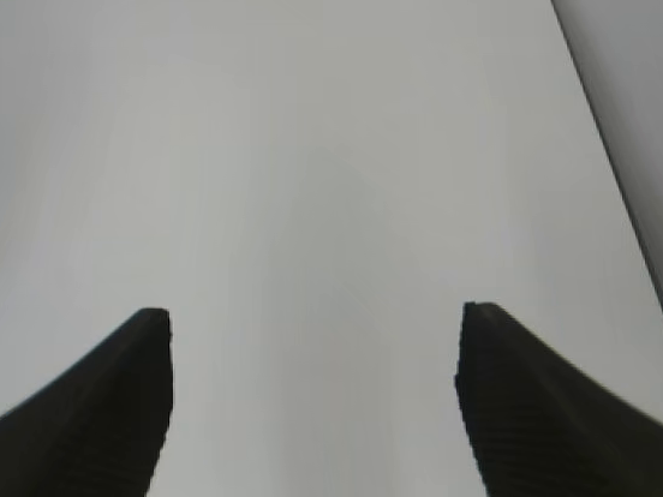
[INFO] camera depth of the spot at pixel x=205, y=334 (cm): 35.3
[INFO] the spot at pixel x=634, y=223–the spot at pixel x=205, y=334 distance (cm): 31.3
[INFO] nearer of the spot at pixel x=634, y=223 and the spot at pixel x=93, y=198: spot at pixel x=93, y=198
